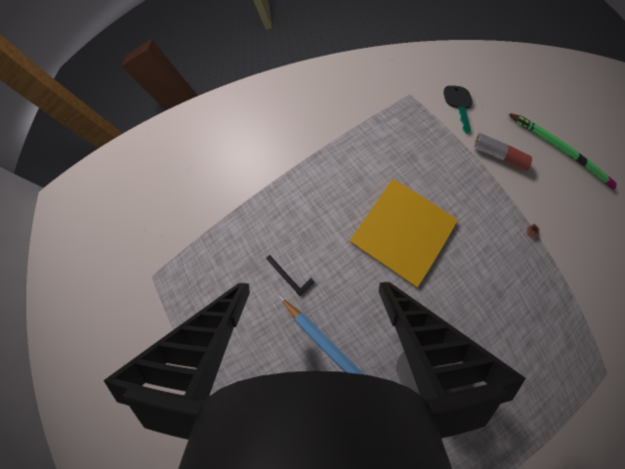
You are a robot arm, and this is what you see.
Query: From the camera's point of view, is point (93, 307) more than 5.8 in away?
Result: Yes
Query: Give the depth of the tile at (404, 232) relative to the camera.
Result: About 7.1 in
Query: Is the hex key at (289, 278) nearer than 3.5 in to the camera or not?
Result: No
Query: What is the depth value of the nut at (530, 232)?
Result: About 6.3 in
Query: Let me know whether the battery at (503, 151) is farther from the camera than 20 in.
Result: No
